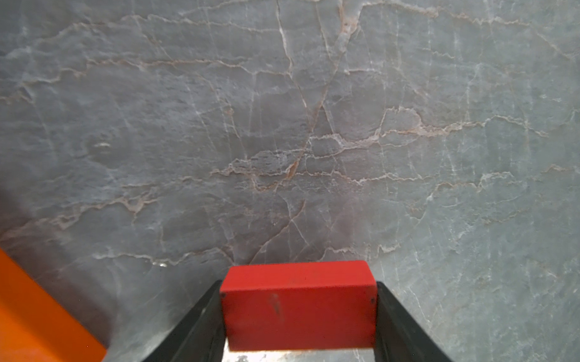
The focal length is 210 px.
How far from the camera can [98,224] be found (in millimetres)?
88

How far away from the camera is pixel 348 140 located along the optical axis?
113 millimetres

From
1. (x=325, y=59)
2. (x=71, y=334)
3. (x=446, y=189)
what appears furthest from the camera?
(x=446, y=189)

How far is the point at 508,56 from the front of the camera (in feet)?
0.47

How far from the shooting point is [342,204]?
0.11 meters

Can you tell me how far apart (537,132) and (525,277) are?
10.4 centimetres

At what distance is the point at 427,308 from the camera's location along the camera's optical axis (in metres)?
0.13

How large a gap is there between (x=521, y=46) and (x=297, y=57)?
0.17 meters

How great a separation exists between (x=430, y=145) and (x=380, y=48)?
2.45 inches

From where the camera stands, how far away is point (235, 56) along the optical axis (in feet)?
0.32

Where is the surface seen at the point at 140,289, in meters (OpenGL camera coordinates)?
(-0.063, -0.043, -0.093)

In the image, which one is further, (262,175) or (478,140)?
(478,140)

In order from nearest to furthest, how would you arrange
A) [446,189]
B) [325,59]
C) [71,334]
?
[71,334], [325,59], [446,189]

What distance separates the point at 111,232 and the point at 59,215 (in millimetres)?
18

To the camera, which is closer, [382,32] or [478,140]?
[382,32]

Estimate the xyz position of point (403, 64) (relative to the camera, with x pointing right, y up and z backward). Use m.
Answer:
(0.067, 0.064, -0.120)

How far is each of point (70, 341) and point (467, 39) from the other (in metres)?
0.25

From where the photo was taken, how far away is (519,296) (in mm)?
154

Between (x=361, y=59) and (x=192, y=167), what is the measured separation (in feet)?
0.33

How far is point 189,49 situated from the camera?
9.3 cm

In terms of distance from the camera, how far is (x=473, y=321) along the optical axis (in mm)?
142

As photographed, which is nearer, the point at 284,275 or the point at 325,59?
the point at 284,275

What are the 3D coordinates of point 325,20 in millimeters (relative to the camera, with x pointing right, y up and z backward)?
(19, 79, -108)
